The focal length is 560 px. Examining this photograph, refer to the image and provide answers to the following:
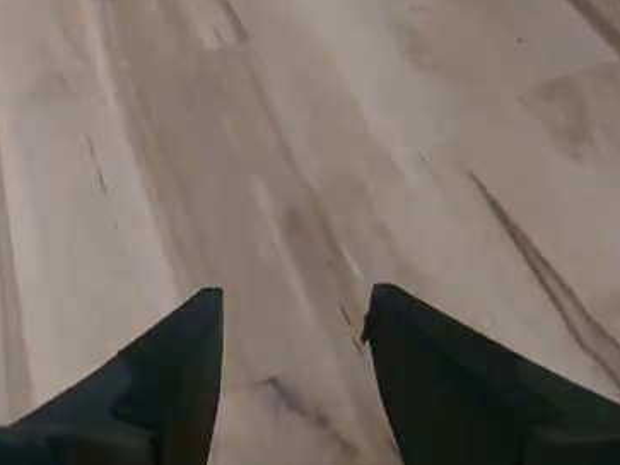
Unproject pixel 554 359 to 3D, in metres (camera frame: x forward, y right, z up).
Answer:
(0.159, 0.065, -0.034)

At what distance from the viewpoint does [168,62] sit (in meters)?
0.211

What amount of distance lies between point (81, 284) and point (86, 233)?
0.060 feet

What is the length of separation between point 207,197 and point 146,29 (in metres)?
0.086

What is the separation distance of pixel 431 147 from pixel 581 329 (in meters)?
0.070

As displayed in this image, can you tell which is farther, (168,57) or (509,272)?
(168,57)

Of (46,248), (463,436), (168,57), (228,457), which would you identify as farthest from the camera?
(168,57)

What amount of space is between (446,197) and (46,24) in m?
0.178

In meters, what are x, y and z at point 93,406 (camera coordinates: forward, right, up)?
(0.059, -0.024, -0.019)

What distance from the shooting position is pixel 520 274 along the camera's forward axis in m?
0.170

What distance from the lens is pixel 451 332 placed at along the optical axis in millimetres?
87

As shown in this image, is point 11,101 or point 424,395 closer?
point 424,395

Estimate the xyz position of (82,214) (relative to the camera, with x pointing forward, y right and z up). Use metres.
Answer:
(0.182, -0.078, 0.006)

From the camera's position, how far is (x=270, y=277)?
17.1cm

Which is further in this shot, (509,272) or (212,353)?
(509,272)

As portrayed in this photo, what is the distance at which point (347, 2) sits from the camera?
0.725ft

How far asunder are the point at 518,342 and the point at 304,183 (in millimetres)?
79

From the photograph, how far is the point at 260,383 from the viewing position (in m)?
0.158

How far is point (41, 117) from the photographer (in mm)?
201

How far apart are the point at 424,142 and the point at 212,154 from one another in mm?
72

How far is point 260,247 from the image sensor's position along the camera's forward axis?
176mm

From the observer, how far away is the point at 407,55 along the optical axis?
0.682 feet

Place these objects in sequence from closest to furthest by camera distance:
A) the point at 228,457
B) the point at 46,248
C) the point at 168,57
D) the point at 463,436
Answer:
the point at 463,436 < the point at 228,457 < the point at 46,248 < the point at 168,57
